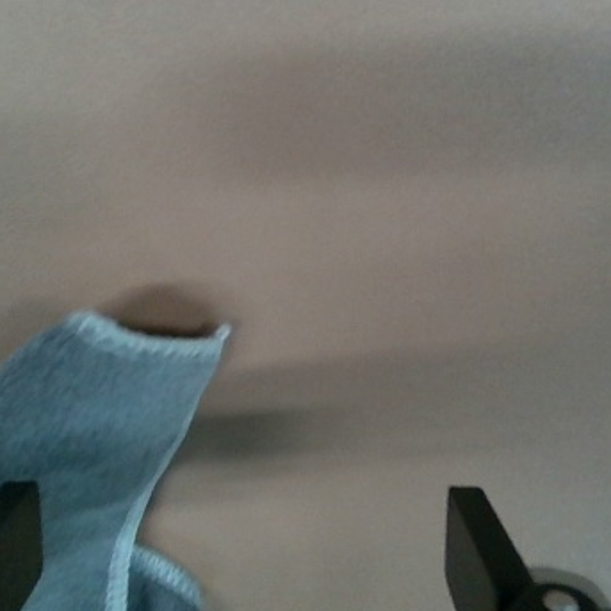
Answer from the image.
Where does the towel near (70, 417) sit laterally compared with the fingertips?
0.042 meters left

